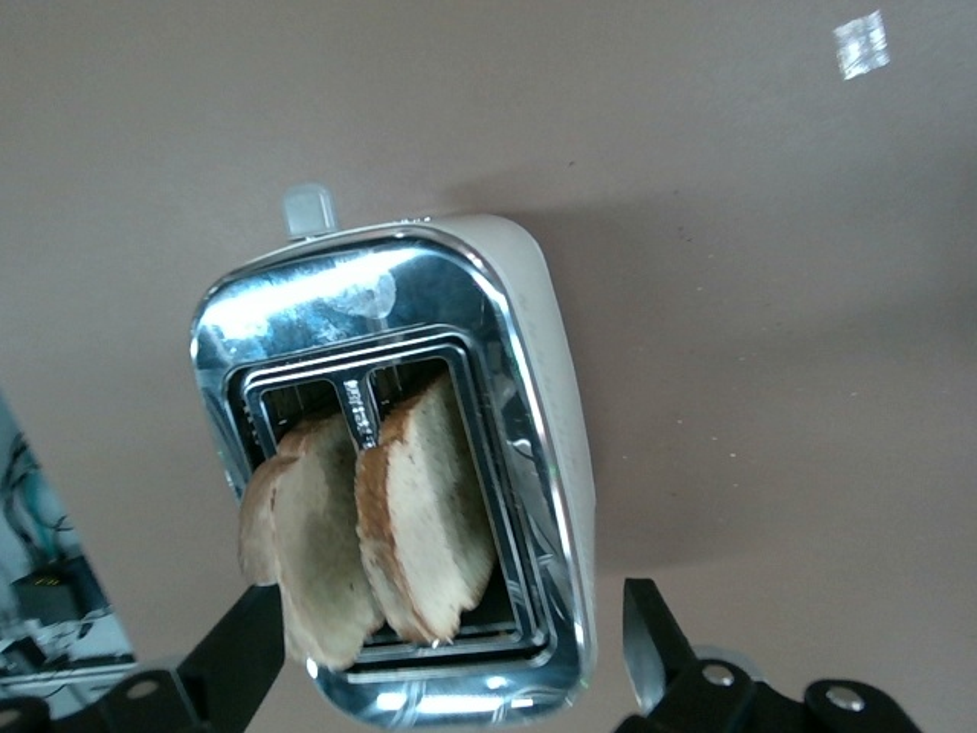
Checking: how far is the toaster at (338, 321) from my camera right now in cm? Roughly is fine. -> 24 cm
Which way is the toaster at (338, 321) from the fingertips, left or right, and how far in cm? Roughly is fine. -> left by 5 cm
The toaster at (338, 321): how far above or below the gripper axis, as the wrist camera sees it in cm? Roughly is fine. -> up by 8 cm
